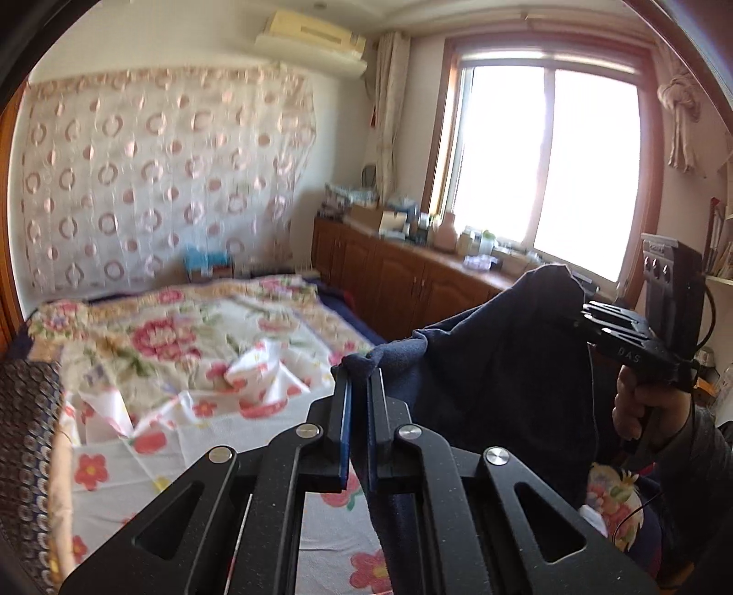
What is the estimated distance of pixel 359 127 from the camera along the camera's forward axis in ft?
6.370

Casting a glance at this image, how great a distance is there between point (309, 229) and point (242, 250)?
1.810 feet

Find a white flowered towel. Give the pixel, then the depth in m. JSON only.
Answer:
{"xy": [137, 457], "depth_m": 0.222}

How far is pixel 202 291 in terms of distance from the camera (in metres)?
1.147

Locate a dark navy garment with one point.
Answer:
(495,380)

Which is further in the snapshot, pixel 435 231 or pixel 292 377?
pixel 435 231

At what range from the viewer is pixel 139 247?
1.375 meters

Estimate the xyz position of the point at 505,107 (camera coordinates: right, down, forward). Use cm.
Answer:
(91.4, -124.8, 124.7)

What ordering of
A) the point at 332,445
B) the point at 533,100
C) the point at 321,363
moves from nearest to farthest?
the point at 332,445 → the point at 321,363 → the point at 533,100

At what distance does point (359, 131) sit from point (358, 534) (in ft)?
7.889

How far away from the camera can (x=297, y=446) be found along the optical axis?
6.9 centimetres

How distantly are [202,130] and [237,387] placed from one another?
5.268ft

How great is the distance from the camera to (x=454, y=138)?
5.142 feet

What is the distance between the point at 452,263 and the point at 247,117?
1.574m

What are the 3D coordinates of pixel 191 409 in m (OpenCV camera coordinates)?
(-0.413, 0.250, 0.580)

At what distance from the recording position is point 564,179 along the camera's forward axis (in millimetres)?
1124

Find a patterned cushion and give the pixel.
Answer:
(27, 434)

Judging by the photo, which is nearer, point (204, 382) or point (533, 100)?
point (204, 382)

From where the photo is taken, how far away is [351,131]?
1.931 metres

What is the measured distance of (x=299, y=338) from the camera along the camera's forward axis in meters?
1.005
